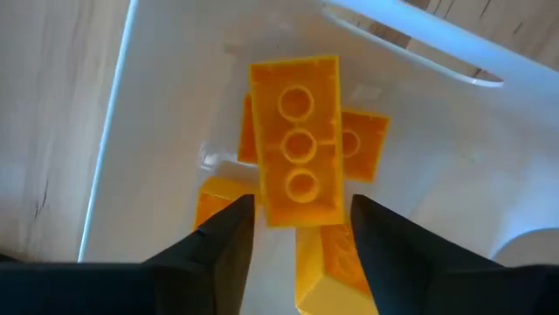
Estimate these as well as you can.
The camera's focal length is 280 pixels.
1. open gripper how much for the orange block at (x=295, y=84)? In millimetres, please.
~29 mm
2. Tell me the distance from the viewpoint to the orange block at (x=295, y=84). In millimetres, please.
~99 mm
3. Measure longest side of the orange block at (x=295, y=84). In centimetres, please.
~5.9 cm
